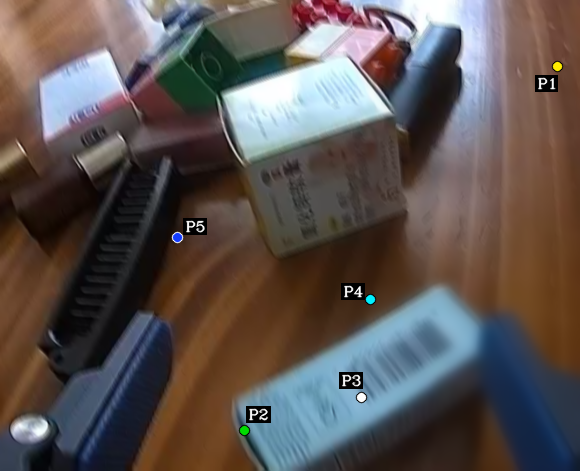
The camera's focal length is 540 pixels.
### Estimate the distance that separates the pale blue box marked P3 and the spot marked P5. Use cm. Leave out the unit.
10.8

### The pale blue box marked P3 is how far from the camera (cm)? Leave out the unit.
12.2

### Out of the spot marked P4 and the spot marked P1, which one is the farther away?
spot marked P1

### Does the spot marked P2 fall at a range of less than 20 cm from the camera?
yep

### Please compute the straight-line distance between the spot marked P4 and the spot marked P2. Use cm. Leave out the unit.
6.4

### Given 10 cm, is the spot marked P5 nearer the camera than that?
nope

